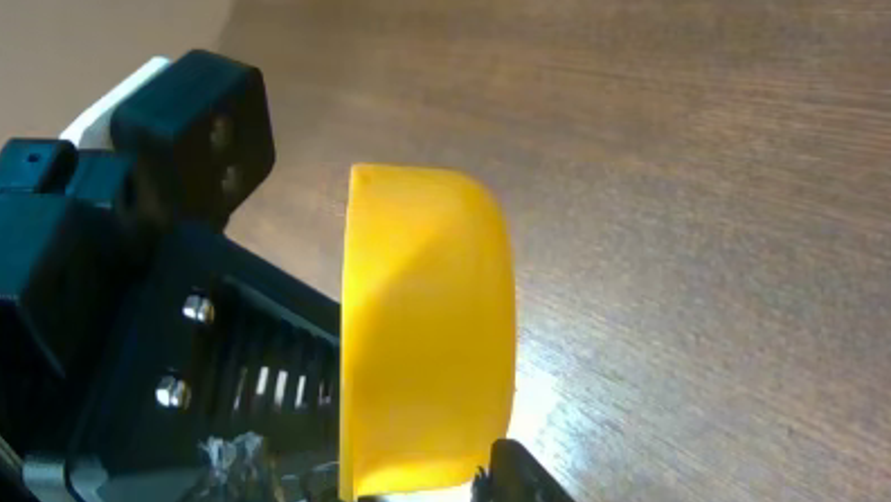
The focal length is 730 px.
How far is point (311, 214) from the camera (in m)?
0.533
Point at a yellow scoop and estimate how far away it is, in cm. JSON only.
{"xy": [426, 327], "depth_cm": 12.0}
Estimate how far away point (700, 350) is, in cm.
26.3
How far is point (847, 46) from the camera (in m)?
0.247
